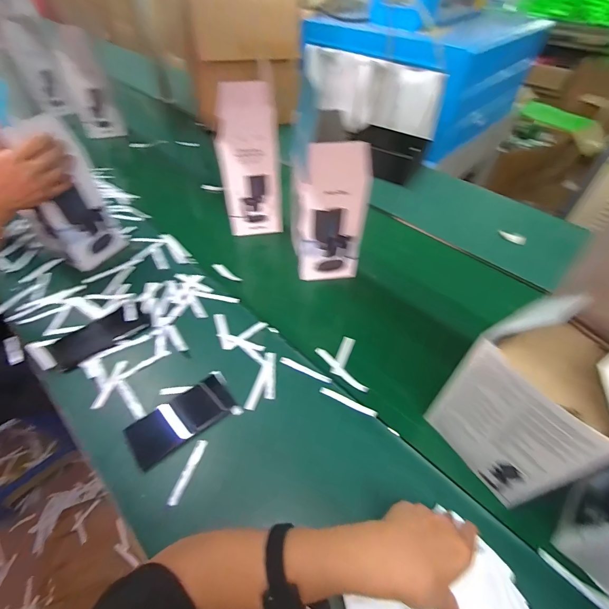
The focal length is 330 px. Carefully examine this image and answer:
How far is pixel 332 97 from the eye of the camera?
154.8cm

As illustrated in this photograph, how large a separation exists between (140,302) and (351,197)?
47.6 cm

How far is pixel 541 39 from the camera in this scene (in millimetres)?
1500

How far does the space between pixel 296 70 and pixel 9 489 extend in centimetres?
181.0

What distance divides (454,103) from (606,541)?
4.988 ft

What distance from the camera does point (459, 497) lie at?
467mm

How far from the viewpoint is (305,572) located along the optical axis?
31.8 centimetres

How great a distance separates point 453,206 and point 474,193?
64 mm

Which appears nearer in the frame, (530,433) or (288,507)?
(530,433)

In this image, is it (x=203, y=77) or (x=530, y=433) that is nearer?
(x=530, y=433)

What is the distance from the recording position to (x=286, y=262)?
95.4cm

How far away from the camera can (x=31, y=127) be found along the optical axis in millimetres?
566

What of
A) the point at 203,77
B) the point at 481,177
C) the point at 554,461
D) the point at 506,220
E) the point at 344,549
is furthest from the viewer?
the point at 481,177

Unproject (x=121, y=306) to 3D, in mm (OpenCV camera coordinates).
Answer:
(-374, 5, 683)

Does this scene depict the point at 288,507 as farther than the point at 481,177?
No

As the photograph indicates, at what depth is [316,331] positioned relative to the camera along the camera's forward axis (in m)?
0.833

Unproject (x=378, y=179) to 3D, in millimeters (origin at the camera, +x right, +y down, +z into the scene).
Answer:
(239, -403, 1076)

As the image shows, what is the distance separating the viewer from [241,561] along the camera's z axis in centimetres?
36.2

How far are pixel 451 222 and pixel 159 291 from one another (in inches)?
32.86

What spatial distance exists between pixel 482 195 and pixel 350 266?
0.512 metres

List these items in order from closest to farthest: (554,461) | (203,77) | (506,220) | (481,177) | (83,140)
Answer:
(554,461) < (506,220) < (203,77) < (83,140) < (481,177)

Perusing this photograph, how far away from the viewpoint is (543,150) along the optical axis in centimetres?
172.3

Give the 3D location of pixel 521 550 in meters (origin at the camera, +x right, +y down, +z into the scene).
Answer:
(0.279, 0.317, 0.430)
